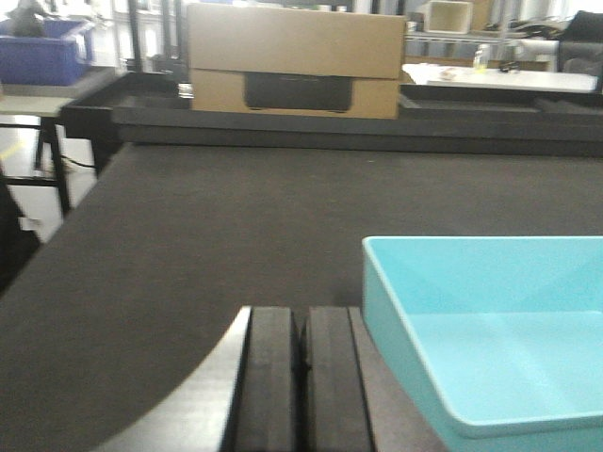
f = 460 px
How far does the camera sit from the point at (74, 340)? Give it in millimeters. Answer: Roughly 470 millimeters.
Measure the point at (119, 437) to the point at (101, 241), straight line. Give it in millimeters. Answer: Roughly 618 millimeters.
Find the distance between the point at (211, 240) and the camera. Give it in millimeters. Answer: Somewhere near 652 millimeters.
Estimate the camera's range to the point at (119, 437). Give it in millimeters. Answer: 68 millimeters.
Report the depth value at the point at (378, 346). Give it in millimeters. Answer: 450 millimeters or so.
Please tell me the depth of the point at (315, 232) as seen from the camera. Give it in millimeters. Answer: The depth is 690 millimeters.
